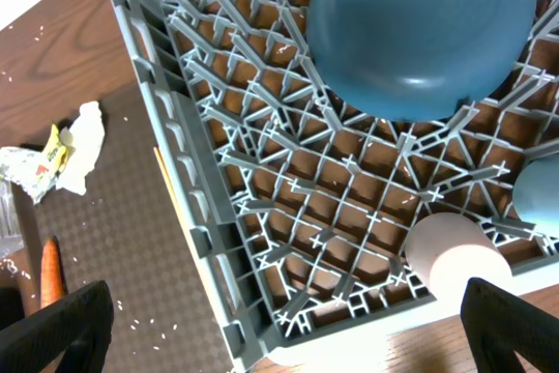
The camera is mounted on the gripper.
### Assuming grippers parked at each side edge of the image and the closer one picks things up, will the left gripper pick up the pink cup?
no

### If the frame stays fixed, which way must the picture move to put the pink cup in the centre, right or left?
left

